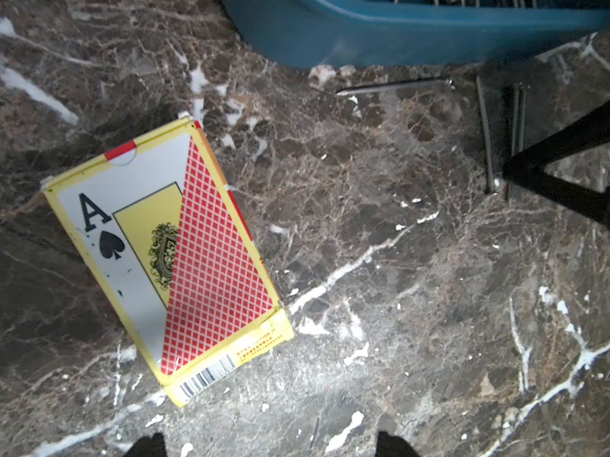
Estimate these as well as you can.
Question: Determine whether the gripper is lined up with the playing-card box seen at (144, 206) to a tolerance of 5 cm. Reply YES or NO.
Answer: NO

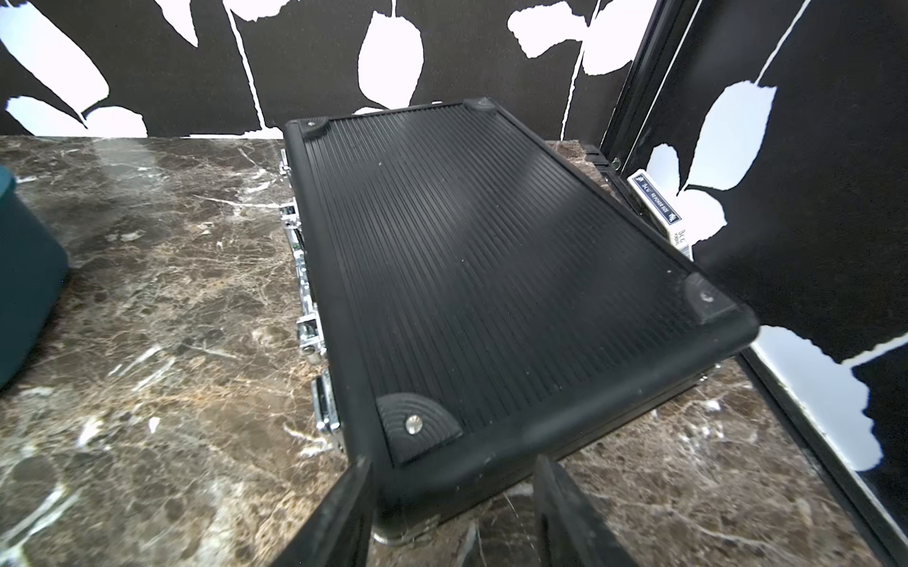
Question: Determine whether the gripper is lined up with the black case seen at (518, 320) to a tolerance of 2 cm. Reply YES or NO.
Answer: NO

